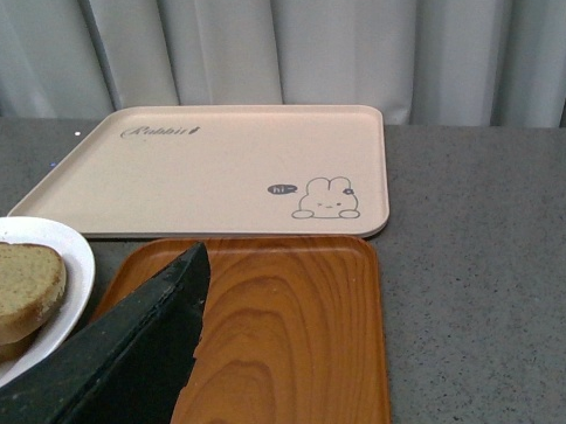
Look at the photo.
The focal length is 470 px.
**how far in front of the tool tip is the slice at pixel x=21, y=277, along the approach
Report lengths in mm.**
175

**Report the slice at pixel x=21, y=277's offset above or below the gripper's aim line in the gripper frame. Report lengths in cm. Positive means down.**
18.8

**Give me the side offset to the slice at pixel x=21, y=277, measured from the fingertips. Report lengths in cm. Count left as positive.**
25.8

